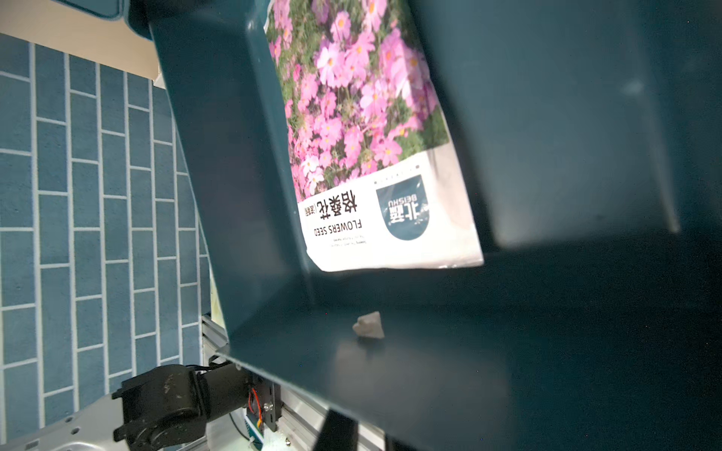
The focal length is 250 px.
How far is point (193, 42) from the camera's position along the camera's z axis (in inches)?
6.13

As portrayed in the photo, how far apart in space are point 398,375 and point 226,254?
0.421 ft

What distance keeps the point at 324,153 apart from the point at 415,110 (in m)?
0.057

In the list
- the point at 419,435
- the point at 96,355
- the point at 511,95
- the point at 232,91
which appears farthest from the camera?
the point at 96,355

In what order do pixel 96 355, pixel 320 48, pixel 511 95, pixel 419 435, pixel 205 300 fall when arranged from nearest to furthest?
pixel 419 435 < pixel 511 95 < pixel 320 48 < pixel 96 355 < pixel 205 300

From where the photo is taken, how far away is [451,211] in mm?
95

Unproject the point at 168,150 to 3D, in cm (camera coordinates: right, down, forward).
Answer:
(-47.3, -18.5, 61.3)

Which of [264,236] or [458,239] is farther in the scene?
[264,236]

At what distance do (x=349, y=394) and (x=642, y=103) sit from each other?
109mm

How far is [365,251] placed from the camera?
131mm

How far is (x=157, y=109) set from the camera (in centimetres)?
60.0

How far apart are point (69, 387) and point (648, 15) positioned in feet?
2.727

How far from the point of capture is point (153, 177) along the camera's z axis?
0.591 m

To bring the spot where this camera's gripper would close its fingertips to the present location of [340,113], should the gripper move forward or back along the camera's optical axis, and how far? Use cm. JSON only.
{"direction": "forward", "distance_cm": 2.7}

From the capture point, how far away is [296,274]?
0.612 feet

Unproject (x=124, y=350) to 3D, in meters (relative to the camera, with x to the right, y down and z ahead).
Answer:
(-0.514, 0.235, 0.544)

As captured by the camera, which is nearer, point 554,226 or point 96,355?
point 554,226

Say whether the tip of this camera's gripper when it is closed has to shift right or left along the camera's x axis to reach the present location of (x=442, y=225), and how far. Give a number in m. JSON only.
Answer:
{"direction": "right", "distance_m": 0.029}

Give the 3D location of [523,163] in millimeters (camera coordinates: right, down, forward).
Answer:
(53, -22, 85)

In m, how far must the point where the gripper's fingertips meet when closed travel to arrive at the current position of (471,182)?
0.080

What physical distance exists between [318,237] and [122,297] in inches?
25.23

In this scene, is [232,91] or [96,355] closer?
[232,91]

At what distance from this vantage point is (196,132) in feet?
0.504

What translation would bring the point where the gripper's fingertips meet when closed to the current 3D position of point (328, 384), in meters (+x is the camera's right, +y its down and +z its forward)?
(-0.013, -0.002, -0.009)

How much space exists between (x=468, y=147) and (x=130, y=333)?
29.49 inches

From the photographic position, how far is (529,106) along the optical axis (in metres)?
0.081

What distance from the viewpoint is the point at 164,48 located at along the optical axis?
0.144 m
